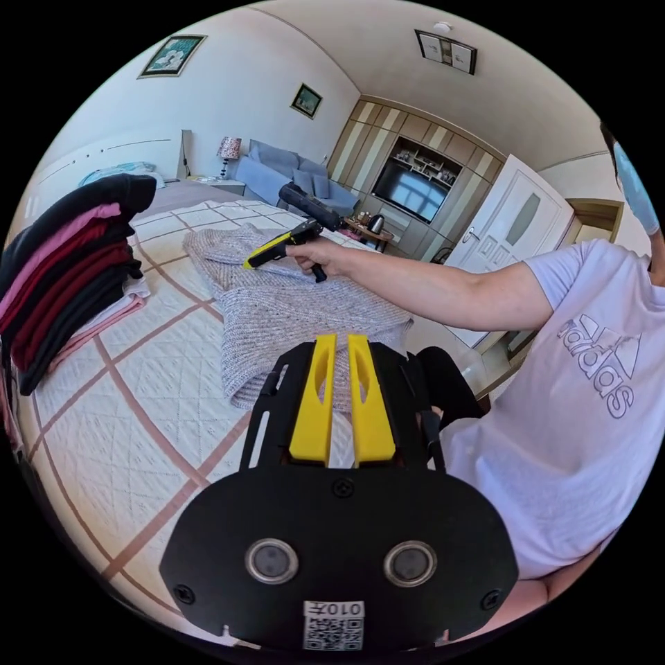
Q: Which is nearest the camera out of the point at x=382, y=408 and the point at x=465, y=354?
A: the point at x=382, y=408
Q: Looking at this photo, is the point at x=201, y=433 or the point at x=393, y=180 farther from where the picture was taken?
A: the point at x=393, y=180
Q: Can you tell if the point at x=207, y=446 is closer to the camera than the point at x=359, y=255? Answer yes or no.
A: yes
Q: Distance of the point at x=201, y=433 relative to the point at x=393, y=180?
A: about 4444 mm
Q: Estimate the distance between the camera and the point at x=181, y=237.
A: about 448 mm
